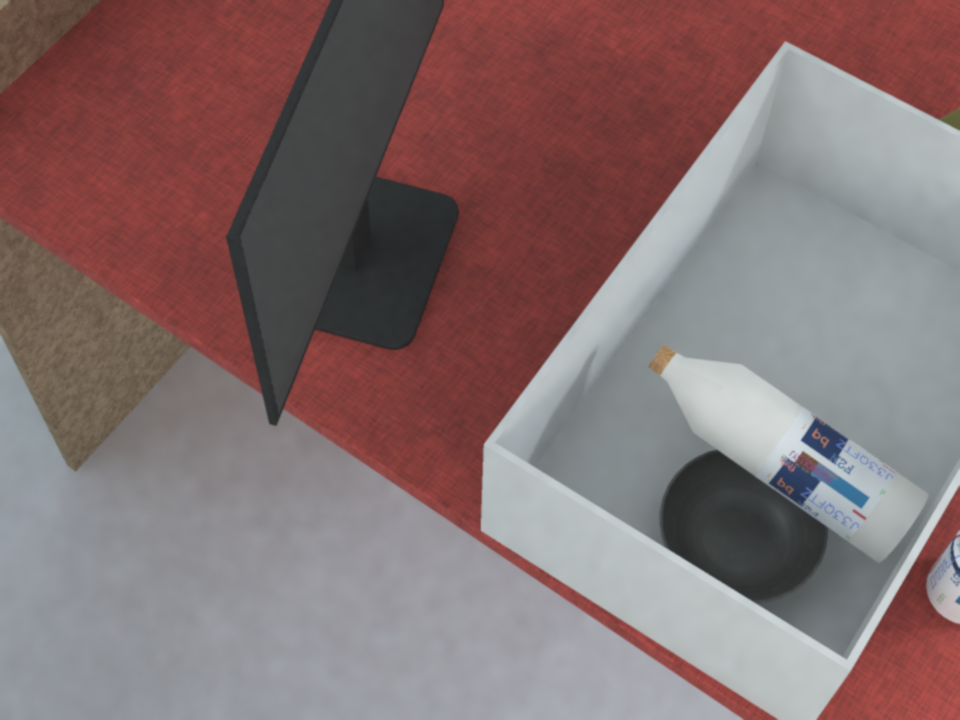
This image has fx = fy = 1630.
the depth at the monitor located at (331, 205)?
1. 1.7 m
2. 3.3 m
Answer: 1
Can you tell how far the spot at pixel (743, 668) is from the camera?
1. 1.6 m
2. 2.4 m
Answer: 1
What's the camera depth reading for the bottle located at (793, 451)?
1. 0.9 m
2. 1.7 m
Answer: 2
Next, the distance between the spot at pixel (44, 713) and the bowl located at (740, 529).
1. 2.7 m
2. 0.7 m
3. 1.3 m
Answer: 3
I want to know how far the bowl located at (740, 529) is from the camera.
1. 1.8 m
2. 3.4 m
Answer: 1
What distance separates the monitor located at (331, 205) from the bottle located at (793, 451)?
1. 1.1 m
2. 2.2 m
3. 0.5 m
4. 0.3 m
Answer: 3
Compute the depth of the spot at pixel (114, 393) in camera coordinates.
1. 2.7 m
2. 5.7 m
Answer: 1
